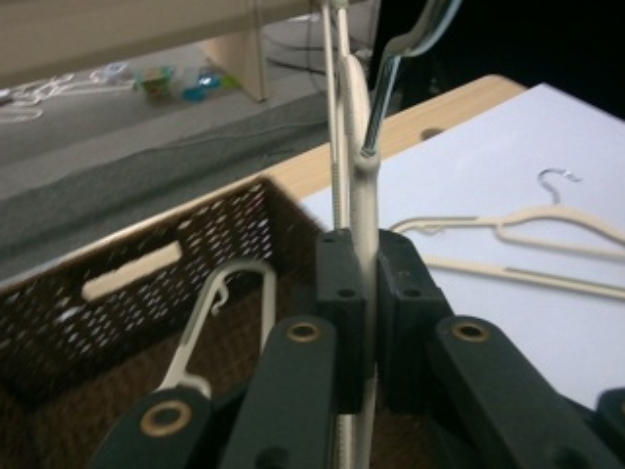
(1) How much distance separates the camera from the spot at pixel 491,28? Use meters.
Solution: It's about 1.277 m away.
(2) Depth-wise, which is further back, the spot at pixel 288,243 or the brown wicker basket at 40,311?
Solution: It's the spot at pixel 288,243.
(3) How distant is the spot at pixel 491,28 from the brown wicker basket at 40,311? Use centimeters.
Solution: 140.4 cm
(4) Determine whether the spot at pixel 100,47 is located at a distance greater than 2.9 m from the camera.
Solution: nope
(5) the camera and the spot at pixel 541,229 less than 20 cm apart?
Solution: nope
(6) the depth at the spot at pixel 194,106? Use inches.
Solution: It's 72.7 in away.
